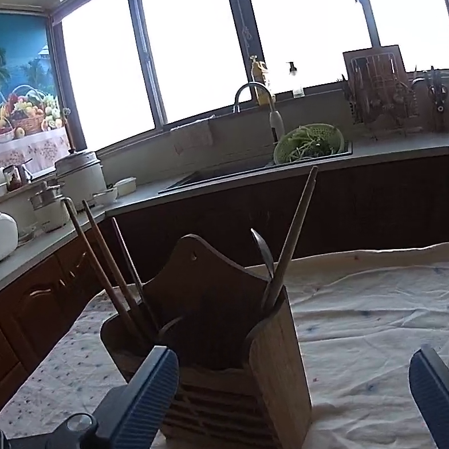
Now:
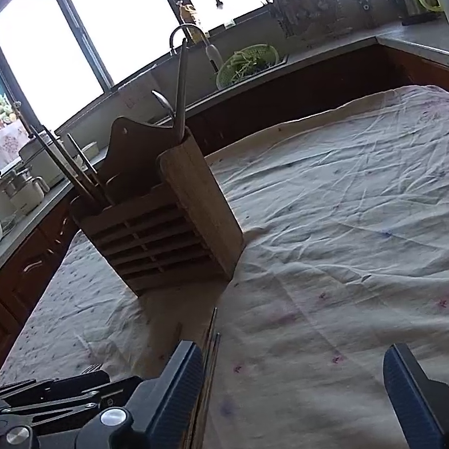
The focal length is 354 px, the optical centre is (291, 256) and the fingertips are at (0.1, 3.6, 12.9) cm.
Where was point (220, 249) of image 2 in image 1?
[289, 440]
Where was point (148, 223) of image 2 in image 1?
[208, 397]
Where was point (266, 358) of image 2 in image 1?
out of view
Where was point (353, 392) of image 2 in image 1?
out of view
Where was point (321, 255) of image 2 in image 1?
out of view
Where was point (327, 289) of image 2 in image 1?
out of view
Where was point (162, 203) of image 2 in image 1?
[236, 390]
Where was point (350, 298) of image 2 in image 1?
out of view
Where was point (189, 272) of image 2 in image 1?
[242, 448]
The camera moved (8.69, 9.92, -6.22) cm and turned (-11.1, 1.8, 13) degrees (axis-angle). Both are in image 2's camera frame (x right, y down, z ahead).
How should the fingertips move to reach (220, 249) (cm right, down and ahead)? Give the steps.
Same point in image 1: (289, 440)
Lens distortion: too large to triangulate
Depth ≈ 34.1 cm
Right of the camera = (x - centre x) · depth / focal length = (220 - 291) · 34.1 / 354 = -6.8 cm
Down from the camera = (y - centre y) · depth / focal length = (249 - 256) · 34.1 / 354 = -0.7 cm
Offset = (right, down, depth) - fingertips = (-6.8, -0.7, 34.1) - (0.1, 3.6, 12.9) = (-6.9, -4.3, 21.2) cm
Between the fingers? no
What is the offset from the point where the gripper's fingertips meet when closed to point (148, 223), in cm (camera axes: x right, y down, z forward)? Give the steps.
Same point in image 1: (208, 397)
Lens distortion: too large to triangulate
Depth ≈ 31.6 cm
Right of the camera ≈ -13.6 cm
Down from the camera ≈ -3.1 cm
Offset = (right, down, depth) - fingertips = (-13.6, -3.1, 31.6) - (0.1, 3.6, 12.9) = (-13.7, -6.7, 18.7) cm
Between the fingers? no
